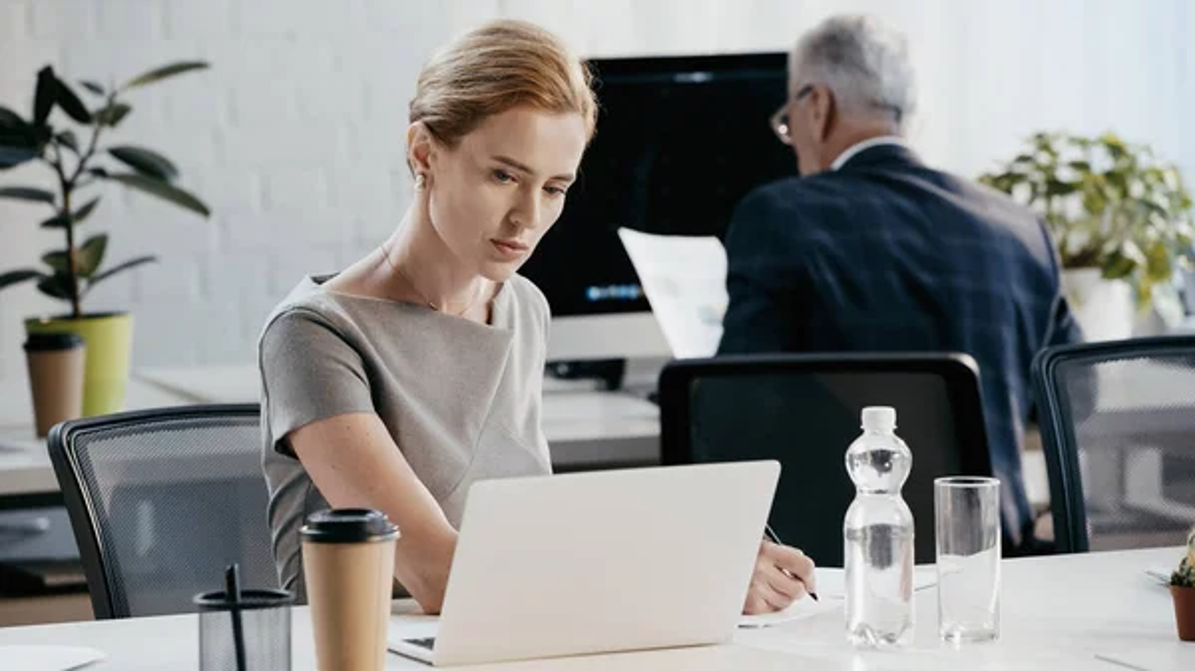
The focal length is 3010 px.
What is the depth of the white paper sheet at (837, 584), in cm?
307.3
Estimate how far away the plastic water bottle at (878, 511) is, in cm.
277.4
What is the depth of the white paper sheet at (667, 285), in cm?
460.7
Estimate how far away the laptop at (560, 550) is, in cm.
267.2
